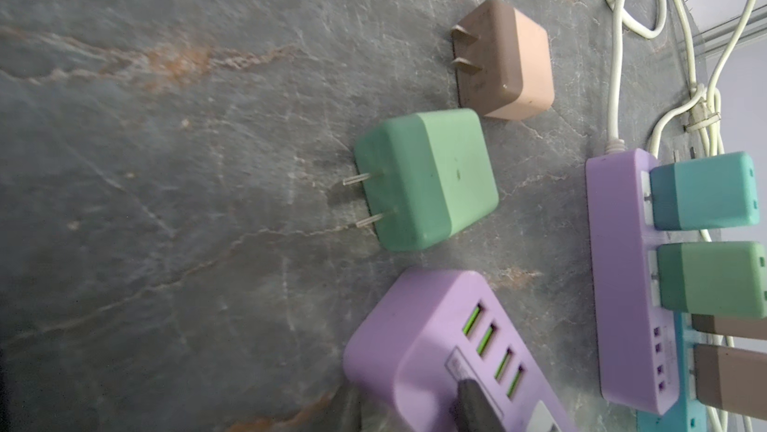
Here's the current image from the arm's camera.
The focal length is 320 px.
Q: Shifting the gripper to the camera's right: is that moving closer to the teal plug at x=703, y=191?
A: yes
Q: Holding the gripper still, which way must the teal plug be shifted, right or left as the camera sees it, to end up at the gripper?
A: left
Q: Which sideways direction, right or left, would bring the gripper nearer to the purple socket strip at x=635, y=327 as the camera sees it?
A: right
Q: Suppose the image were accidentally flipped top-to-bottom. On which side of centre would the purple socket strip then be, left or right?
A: right
